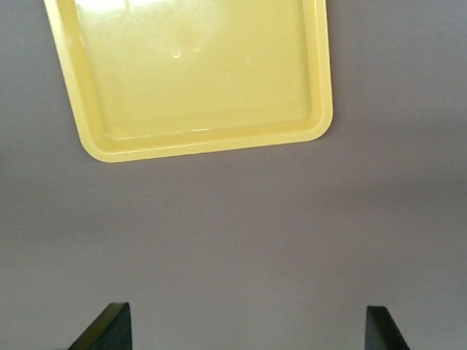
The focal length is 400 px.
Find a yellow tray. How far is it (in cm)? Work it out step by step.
Position in the image: (80, 125)
Edges: (57, 56), (327, 26)
Size in pixels = √((327 − 57)² + (56 − 26)²) = 272 px
Actual size ≈ 33.7 cm
Distance = focal length × actual size / size in pixels = 400 × 33.7 / 272 = 49.6 cm
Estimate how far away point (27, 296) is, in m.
0.622
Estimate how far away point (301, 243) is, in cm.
60.6
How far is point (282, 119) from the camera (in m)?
0.552
